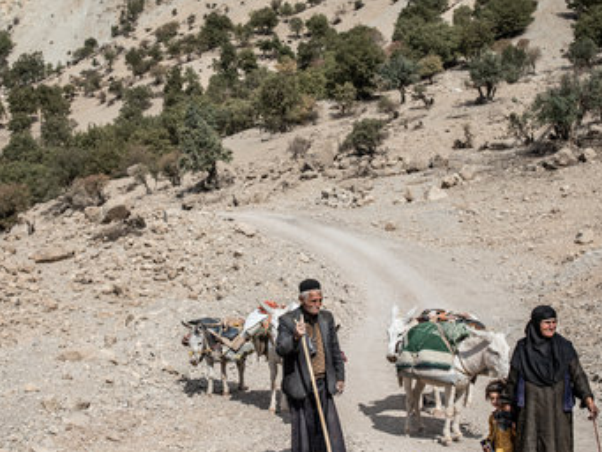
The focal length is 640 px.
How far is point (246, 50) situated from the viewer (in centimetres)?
7257

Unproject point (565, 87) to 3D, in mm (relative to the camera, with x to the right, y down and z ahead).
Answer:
(11401, -6012, 28239)

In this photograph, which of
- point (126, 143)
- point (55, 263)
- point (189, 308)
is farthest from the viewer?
point (126, 143)

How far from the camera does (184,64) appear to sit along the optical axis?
7707cm

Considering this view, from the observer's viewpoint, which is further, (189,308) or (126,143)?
(126,143)

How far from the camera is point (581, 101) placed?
28313 millimetres

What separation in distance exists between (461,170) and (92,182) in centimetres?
2013

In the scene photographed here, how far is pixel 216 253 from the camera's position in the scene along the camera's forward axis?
1825 centimetres

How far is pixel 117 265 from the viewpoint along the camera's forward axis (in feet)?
58.0

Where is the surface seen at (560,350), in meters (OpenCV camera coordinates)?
(2.38, 1.14, 6.09)

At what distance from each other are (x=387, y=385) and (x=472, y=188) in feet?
53.0

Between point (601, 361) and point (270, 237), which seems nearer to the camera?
point (601, 361)

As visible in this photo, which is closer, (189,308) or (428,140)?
(189,308)

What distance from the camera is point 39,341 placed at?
12.9 meters

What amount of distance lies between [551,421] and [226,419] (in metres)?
4.79

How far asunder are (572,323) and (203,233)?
1054cm

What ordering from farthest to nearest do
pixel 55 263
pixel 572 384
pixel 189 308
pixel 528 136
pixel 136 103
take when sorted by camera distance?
1. pixel 136 103
2. pixel 528 136
3. pixel 55 263
4. pixel 189 308
5. pixel 572 384

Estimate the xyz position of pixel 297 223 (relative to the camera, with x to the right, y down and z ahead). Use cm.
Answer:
(-16, -11, 2446)

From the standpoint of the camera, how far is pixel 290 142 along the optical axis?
39109mm

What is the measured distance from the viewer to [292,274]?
56.3 ft

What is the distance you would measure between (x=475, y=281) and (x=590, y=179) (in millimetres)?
8626

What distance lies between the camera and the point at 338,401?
10063mm

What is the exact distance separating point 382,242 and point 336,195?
687cm
